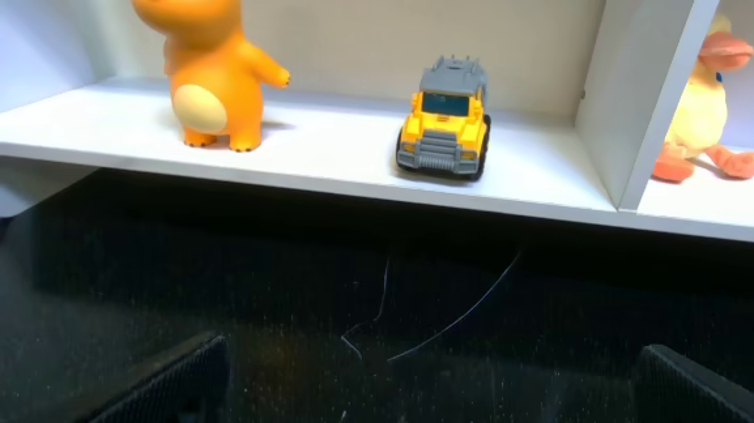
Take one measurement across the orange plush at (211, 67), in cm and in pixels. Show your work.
Real span ≈ 6.9 cm
Endpoints: (170, 83), (261, 49)
Span in pixels = √((261 - 170)² + (83 - 49)²) = 97 px
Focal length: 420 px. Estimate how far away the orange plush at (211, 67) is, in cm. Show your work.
Distance = focal length × real span / span in pixels = 420 × 6.9 / 97 = 29.9 cm
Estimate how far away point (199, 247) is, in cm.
38.2
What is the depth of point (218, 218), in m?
0.423
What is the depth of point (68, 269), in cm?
34.9
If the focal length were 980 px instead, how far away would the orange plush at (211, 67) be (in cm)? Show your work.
Distance = focal length × real span / span in pixels = 980 × 6.9 / 97 = 69.7 cm
